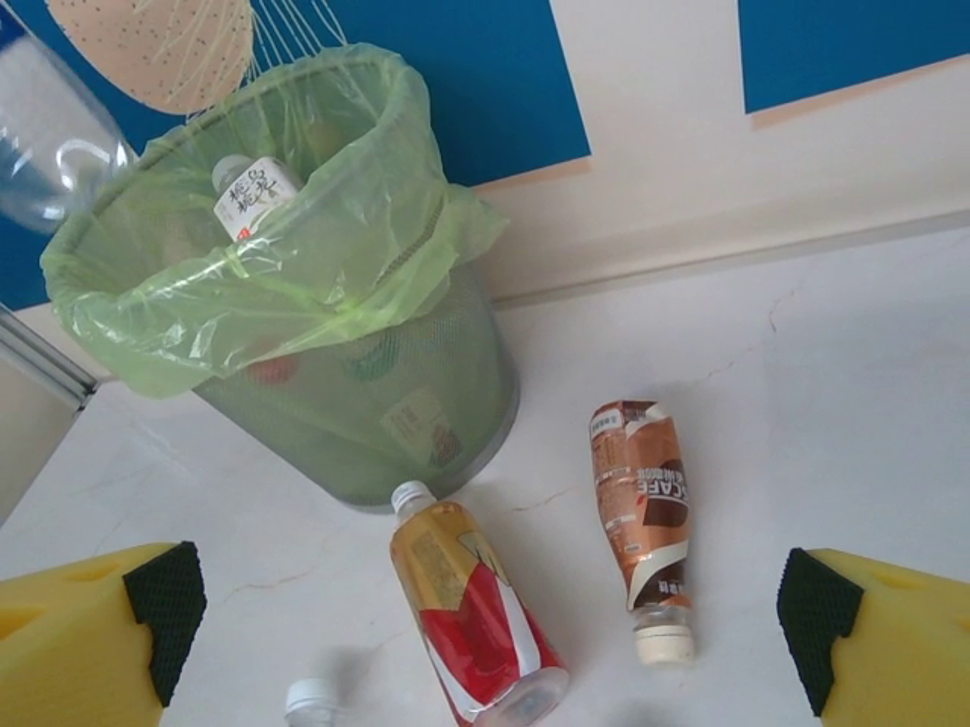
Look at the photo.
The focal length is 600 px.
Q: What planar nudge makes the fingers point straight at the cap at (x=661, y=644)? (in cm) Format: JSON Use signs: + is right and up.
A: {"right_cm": 10, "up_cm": -22}
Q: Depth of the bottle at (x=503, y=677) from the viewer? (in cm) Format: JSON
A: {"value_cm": 32}
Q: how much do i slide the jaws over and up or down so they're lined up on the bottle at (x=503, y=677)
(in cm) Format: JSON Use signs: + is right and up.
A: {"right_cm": 1, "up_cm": -22}
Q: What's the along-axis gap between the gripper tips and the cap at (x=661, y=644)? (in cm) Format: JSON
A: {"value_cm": 16}
